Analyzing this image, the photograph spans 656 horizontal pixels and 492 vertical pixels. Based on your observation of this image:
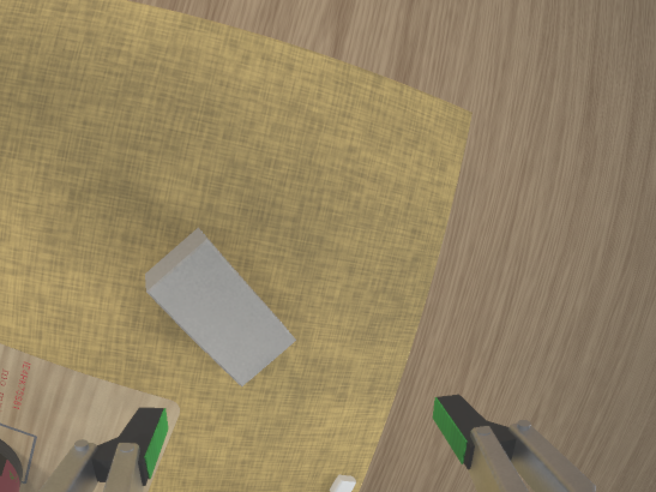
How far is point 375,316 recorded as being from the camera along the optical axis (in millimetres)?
356

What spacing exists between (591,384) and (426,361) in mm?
926

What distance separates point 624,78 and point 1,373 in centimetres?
182.7

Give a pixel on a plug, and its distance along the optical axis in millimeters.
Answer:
(342, 487), 372 millimeters

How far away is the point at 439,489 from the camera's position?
1.40m

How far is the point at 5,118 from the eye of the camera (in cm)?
22.7

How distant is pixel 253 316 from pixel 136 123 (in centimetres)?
13.8

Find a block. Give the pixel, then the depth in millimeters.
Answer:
[217,307], 264 millimeters

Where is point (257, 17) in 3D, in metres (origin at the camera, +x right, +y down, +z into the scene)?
(-0.137, -0.469, 0.873)

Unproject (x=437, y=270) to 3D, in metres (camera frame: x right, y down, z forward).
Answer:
(0.279, 0.063, 1.176)

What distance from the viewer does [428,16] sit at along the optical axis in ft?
3.36

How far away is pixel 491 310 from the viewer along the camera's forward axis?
128.6 cm

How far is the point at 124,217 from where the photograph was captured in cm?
27.0

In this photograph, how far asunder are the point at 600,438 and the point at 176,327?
7.187 ft

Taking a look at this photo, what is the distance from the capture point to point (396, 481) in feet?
4.28

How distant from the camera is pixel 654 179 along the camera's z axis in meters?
1.55
